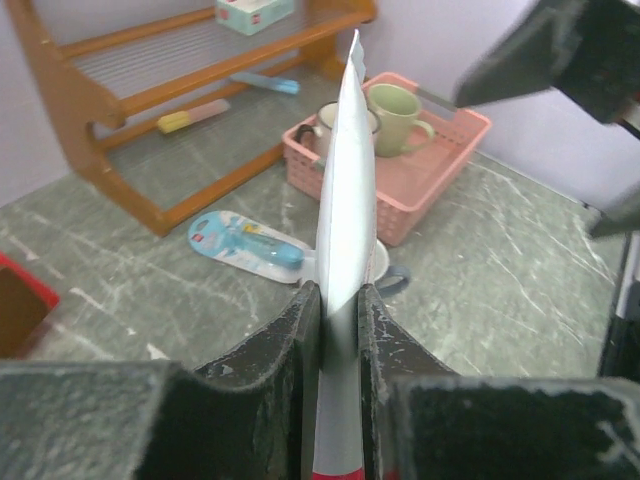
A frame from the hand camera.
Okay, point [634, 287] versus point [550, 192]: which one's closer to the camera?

point [634, 287]

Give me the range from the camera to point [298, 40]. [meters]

0.611

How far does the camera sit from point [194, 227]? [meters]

0.562

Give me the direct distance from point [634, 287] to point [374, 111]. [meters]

0.458

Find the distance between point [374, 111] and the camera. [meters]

0.651

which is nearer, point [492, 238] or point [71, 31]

point [71, 31]

